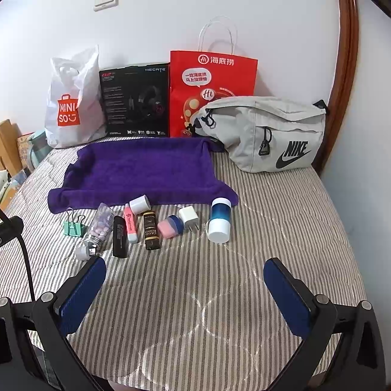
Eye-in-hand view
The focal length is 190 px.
the point at (293, 194) vs the green binder clip located at (73, 227) depth delta (millimeters) ... 122
viewer distance to the black tube located at (120, 237) (millimeters) ... 282
the grey Nike waist bag located at (269, 135) depth value (millimeters) ... 378
